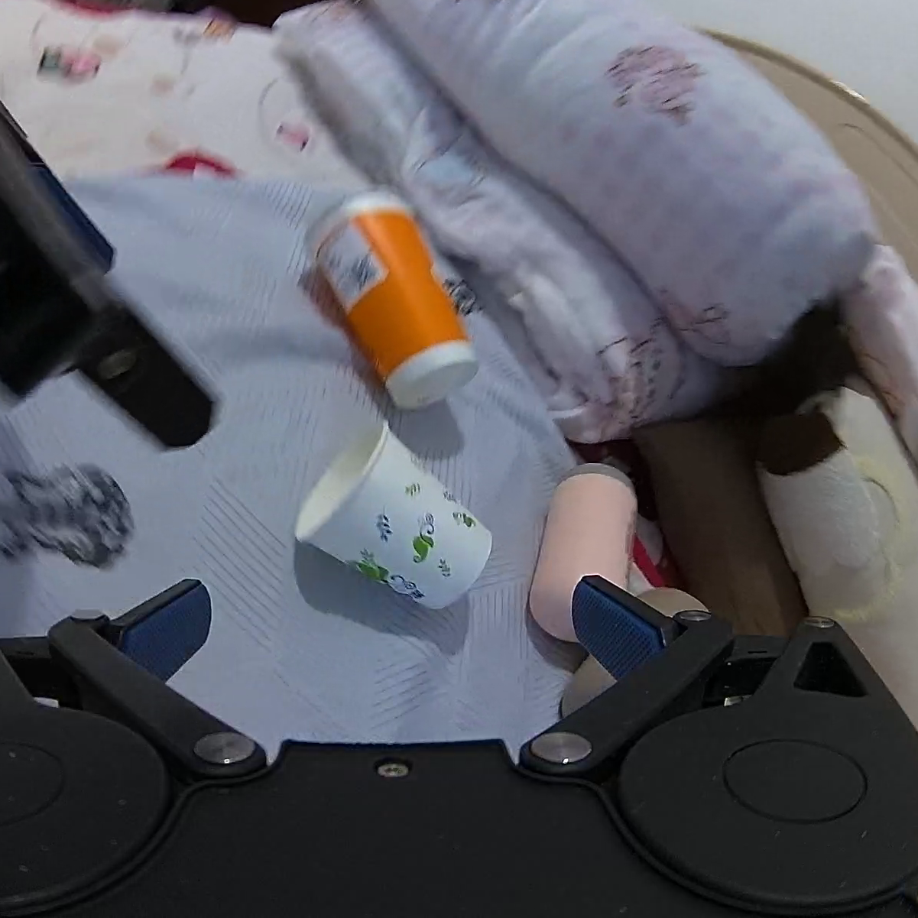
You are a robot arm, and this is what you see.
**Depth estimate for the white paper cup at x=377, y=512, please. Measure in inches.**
~9.6 in

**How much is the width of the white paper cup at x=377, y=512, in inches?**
~2.2 in

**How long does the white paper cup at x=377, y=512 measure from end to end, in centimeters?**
~9.6 cm

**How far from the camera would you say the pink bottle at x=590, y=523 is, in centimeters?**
~33.3 cm

